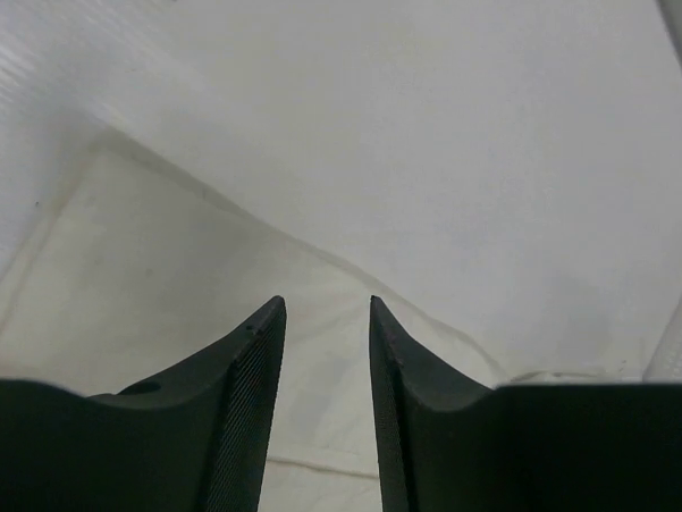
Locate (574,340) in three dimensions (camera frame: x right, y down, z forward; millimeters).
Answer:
(258, 93, 487)

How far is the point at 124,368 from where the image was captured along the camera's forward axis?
0.237 metres

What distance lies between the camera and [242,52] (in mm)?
224

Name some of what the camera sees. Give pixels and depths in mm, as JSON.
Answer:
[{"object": "cloth", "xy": [151, 285], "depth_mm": 233}]

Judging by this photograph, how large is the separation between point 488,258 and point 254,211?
0.209m

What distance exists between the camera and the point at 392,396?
7.2 cm

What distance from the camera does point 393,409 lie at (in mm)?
70

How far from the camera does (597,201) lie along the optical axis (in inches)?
16.97

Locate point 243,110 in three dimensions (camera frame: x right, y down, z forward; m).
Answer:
(-0.051, -0.076, 0.233)

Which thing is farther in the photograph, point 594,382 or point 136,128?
point 594,382

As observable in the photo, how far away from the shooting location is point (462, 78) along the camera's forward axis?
0.300 meters

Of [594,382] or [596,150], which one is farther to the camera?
[594,382]

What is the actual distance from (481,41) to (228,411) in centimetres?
30.5

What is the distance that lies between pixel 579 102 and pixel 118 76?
13.89 inches

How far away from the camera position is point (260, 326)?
114 mm

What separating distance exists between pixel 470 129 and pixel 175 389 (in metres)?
0.294

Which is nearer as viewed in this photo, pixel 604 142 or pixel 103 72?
pixel 103 72

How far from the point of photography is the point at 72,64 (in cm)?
19.0
